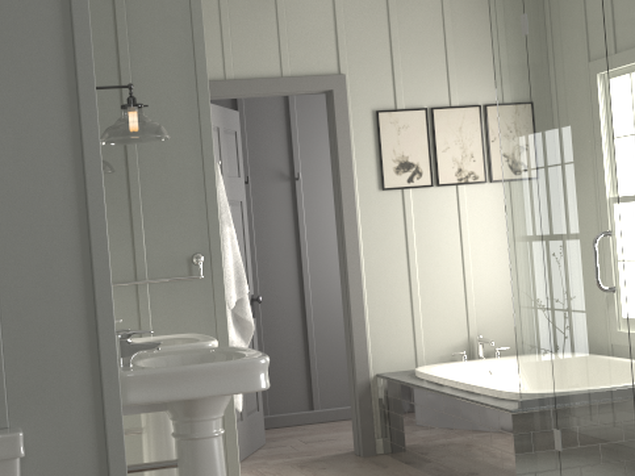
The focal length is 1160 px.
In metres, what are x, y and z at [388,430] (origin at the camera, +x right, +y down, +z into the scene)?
(0.40, 1.09, 6.63)

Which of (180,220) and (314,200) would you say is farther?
(314,200)

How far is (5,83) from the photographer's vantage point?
346 centimetres

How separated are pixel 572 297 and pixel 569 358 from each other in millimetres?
250

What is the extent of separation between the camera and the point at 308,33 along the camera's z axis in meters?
6.67

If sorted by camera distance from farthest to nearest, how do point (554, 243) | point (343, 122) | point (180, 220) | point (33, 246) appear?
1. point (343, 122)
2. point (180, 220)
3. point (554, 243)
4. point (33, 246)

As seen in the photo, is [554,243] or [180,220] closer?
[554,243]

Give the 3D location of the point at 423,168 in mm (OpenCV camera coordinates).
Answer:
(614, -401, 6844)

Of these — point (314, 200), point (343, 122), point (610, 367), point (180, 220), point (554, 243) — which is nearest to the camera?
point (610, 367)

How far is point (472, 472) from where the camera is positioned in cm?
558

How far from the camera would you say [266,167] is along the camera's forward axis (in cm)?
793

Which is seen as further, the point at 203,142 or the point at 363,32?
the point at 363,32

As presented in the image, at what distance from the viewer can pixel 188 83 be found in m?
5.42

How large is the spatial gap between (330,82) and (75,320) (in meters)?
3.47

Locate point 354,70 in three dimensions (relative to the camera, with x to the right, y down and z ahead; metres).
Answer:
(0.21, -0.97, 6.75)

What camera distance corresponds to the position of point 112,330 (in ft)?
11.6

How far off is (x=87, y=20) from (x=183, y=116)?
1887 mm

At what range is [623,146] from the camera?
167 inches

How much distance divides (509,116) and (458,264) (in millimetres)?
1974

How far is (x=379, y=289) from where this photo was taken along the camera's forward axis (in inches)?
266

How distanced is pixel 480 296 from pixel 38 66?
400 cm

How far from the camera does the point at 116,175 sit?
5307mm

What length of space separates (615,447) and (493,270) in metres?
2.59
